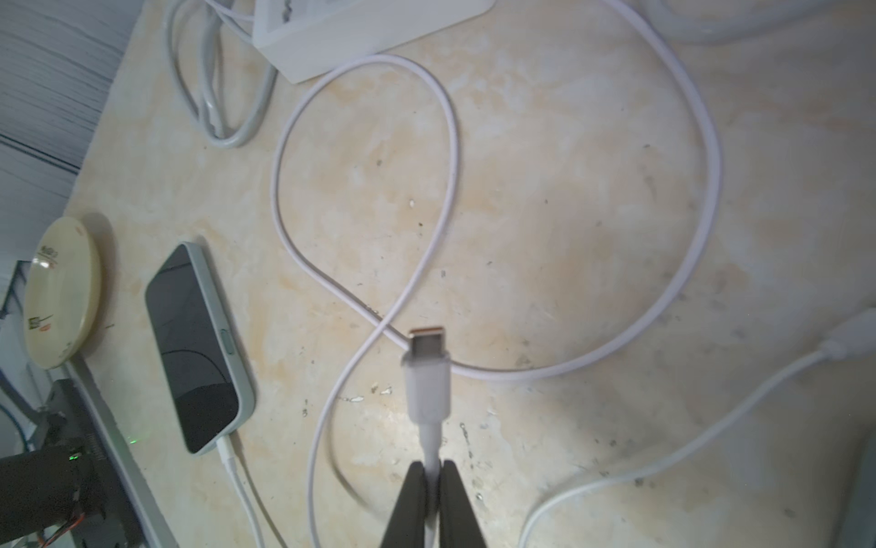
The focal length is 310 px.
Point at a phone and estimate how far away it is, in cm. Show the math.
Location: (208, 381)
Opposite edges: (172, 253), (224, 434)
Apparent size = √((224 - 172)² + (434 - 253)²) = 188 px
Actual size ≈ 14.5 cm
Depth = focal length · actual size / apparent size = 310 · 14.5 / 188 = 23.9 cm
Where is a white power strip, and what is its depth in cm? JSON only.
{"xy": [308, 35], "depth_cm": 18.5}
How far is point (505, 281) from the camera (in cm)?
15.3
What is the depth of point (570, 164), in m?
0.145
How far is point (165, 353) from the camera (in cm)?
24.9
